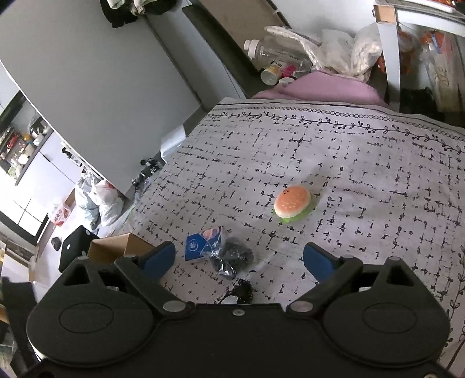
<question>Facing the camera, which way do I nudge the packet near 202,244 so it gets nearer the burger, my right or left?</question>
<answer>Left</answer>
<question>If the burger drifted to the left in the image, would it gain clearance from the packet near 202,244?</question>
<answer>No</answer>
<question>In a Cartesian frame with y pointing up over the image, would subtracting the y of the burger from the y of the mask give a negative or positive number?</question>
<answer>Negative</answer>
